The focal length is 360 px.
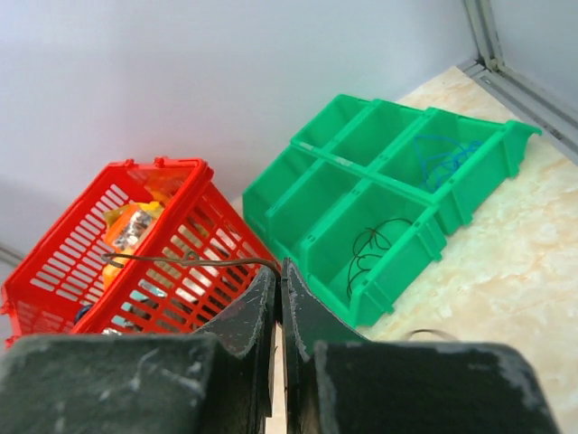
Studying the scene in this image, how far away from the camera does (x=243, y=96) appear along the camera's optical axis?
706mm

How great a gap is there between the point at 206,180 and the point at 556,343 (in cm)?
40.6

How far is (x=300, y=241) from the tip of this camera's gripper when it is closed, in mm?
469

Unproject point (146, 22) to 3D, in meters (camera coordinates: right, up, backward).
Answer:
(-0.247, 0.344, -0.609)

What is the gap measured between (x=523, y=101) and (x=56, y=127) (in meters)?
0.864

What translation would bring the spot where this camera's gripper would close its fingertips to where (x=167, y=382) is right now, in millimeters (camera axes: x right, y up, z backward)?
(-7, 6, 118)

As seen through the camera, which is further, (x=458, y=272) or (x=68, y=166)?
(x=68, y=166)

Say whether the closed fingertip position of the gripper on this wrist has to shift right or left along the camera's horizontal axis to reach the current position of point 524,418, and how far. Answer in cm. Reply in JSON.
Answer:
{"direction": "right", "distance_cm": 2.4}

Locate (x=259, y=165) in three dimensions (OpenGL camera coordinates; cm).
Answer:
(-6.7, 12.6, -81.4)

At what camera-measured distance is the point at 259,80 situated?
2.252 ft

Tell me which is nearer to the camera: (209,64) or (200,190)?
(200,190)

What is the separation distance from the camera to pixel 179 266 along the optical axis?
1.450 ft

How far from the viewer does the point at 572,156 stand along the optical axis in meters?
0.431

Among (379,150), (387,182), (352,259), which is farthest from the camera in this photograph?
(379,150)

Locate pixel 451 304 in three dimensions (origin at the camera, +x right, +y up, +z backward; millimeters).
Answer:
(186, -96, -403)

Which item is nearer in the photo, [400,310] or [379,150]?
[400,310]

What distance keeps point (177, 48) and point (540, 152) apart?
0.605m

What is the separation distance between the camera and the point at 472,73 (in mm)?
652

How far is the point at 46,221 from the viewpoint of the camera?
0.882 meters

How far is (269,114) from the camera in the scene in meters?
0.734

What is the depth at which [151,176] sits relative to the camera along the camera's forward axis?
620 millimetres

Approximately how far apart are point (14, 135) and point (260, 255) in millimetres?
604

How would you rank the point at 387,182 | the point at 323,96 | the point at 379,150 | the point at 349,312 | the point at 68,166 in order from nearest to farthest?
1. the point at 349,312
2. the point at 387,182
3. the point at 379,150
4. the point at 323,96
5. the point at 68,166

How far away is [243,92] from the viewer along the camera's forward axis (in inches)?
27.58

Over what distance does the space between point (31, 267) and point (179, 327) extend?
16.76 inches

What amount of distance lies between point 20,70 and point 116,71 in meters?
0.174

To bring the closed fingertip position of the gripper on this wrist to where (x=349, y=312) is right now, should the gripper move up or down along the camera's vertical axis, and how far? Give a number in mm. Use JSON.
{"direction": "down", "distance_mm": 89}
